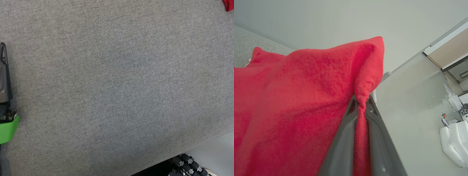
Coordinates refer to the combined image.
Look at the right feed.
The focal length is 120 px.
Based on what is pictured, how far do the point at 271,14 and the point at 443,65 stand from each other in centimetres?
427.9

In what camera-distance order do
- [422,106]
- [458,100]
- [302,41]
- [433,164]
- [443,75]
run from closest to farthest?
[302,41]
[433,164]
[422,106]
[458,100]
[443,75]

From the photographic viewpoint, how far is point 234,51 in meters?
0.178

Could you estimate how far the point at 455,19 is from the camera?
471 millimetres

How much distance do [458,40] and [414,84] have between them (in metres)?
2.207

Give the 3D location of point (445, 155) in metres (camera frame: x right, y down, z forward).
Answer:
(1.115, 0.795, 1.332)

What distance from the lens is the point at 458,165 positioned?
1362 mm

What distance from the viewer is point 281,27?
1.615ft

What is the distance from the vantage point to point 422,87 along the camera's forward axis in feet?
6.343

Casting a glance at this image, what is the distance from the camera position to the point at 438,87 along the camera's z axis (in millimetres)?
2485

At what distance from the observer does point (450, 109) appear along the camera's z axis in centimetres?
223.2

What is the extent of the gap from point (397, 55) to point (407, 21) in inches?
7.43

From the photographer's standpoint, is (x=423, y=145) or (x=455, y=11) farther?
(x=423, y=145)

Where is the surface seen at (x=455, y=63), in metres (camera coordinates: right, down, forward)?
(3.060, -0.710, 3.294)

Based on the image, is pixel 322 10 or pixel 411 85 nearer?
pixel 322 10

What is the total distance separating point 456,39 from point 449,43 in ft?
0.542

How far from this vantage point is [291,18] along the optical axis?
46.5cm
